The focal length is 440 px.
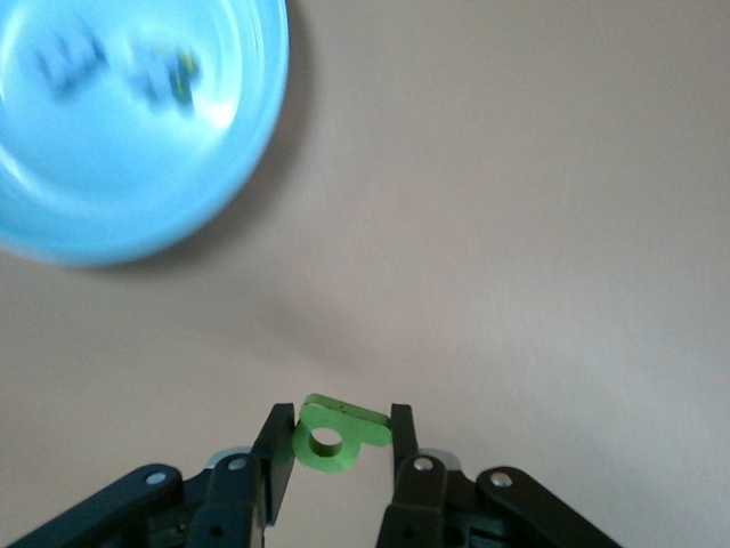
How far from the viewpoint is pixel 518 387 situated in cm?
22.7

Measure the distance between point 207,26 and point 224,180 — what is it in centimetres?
8.4

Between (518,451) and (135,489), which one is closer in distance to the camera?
(135,489)

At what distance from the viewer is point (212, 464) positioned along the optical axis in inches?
4.89

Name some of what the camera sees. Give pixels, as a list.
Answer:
- small green letter (332, 434)

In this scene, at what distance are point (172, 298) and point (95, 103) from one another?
0.348 ft

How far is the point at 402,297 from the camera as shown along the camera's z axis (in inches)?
8.93

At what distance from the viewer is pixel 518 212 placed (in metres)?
0.223

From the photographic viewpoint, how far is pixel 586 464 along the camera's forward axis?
227mm

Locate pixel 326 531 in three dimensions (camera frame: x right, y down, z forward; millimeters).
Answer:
(-22, 134, 233)

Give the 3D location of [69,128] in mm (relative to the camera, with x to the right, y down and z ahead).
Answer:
(-152, -77, 223)

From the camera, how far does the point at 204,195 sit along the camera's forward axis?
0.200 metres

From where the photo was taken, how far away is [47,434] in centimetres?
23.5

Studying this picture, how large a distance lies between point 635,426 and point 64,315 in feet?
0.999

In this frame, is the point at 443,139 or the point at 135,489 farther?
the point at 443,139

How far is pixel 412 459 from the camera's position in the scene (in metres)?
0.120

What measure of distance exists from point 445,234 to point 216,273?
0.120 meters

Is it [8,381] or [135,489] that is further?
[8,381]
